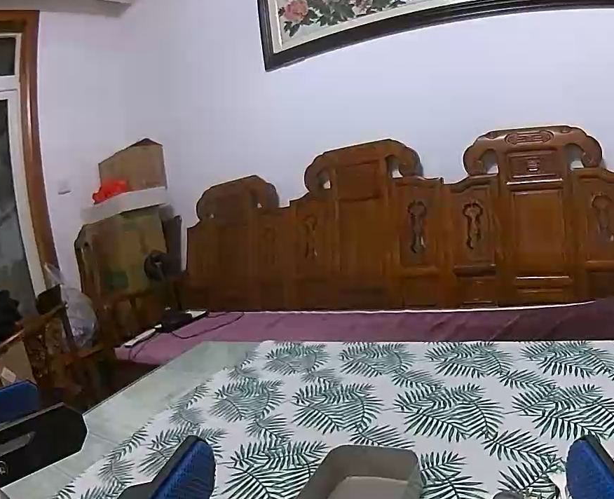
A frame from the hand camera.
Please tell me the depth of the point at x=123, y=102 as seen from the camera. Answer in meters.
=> roughly 2.627 m
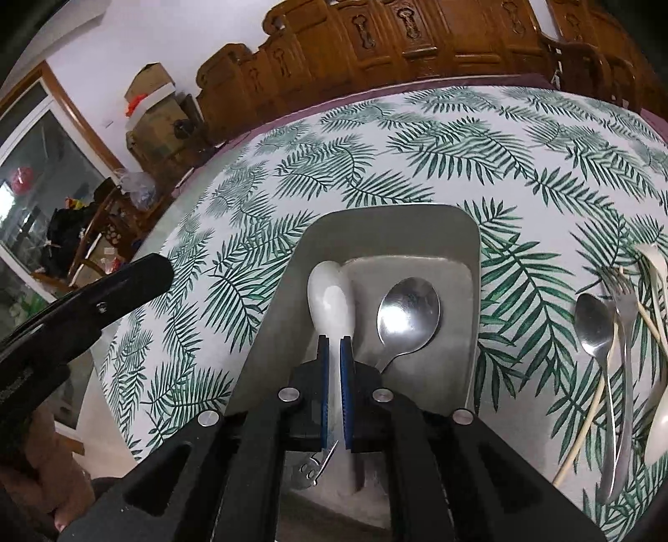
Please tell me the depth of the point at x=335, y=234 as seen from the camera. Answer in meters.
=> roughly 0.200 m
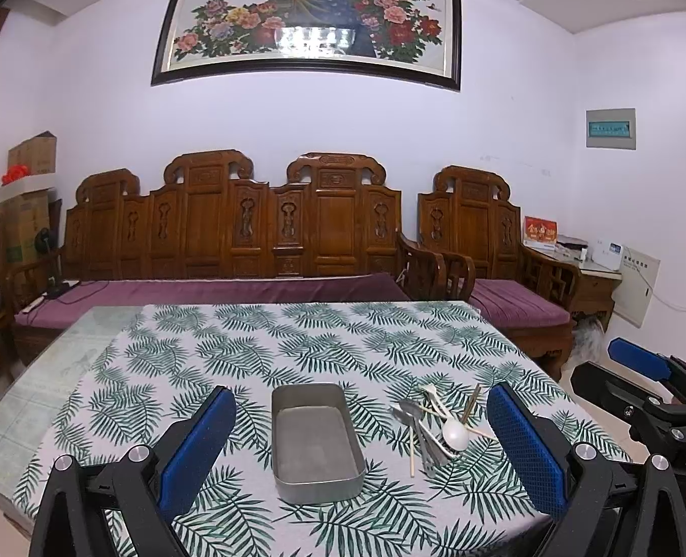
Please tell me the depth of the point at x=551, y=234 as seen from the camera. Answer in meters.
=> roughly 1.734 m
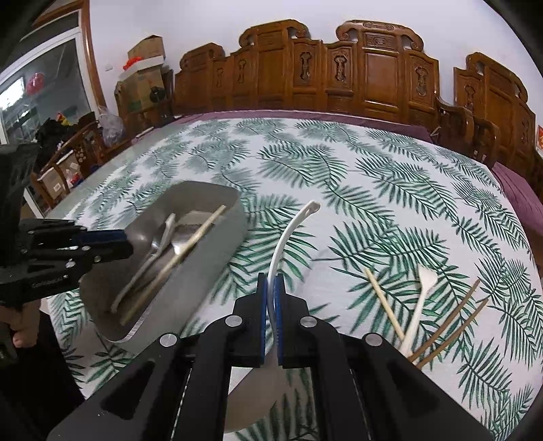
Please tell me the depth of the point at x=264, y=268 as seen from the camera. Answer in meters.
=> roughly 0.220 m
